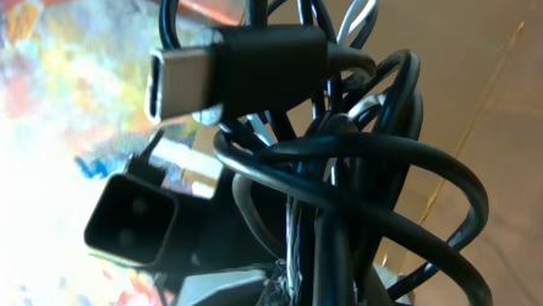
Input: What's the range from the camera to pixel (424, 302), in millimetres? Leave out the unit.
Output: 768
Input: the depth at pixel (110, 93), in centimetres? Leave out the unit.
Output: 102.1
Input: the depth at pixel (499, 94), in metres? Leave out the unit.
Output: 0.824
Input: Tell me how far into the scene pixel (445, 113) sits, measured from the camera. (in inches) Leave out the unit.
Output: 35.9
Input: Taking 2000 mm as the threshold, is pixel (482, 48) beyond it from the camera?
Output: no
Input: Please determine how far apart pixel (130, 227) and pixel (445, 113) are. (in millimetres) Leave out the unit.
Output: 856
